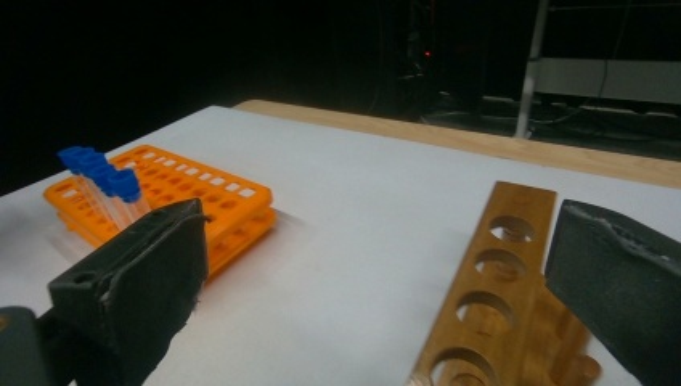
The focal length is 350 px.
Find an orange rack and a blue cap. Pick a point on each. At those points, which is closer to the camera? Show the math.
Orange rack: at (175, 179), depth ≈ 36.1 cm
Blue cap: at (124, 180), depth ≈ 22.2 cm
Compare the depths: 22.2 < 36.1
Closer: blue cap
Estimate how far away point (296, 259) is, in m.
0.309
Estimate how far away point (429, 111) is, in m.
2.103
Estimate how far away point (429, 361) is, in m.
0.132
